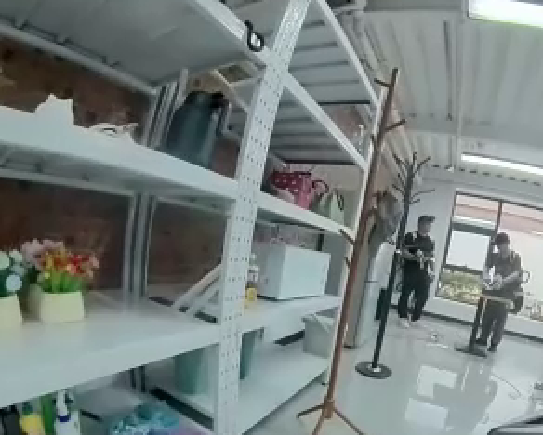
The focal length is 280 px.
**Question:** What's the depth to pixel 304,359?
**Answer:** 5.3 feet

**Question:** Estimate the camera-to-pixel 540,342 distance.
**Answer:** 10.2 feet

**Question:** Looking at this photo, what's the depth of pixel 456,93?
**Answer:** 8.8 feet

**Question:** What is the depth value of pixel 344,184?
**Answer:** 10.2 feet

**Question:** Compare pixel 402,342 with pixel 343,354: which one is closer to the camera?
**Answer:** pixel 343,354

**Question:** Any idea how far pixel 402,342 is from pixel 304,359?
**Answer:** 5.3 feet

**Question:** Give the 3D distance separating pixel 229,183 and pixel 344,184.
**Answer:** 8.1 feet

